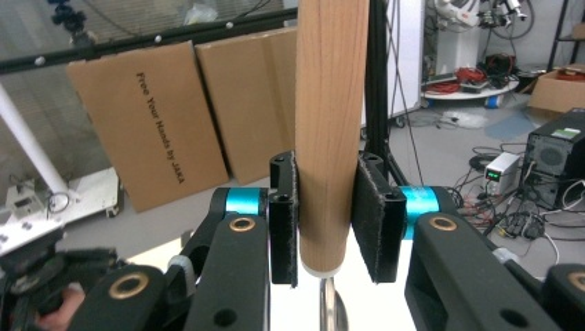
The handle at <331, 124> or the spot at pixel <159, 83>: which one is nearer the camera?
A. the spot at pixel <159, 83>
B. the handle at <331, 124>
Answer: B
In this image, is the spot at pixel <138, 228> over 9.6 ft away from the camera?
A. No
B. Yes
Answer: A
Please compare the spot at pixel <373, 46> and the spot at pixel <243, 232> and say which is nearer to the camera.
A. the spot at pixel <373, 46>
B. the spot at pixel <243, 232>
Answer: B
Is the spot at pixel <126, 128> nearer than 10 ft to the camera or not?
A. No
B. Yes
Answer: B
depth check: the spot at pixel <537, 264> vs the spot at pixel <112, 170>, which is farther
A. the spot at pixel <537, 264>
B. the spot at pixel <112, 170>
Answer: B
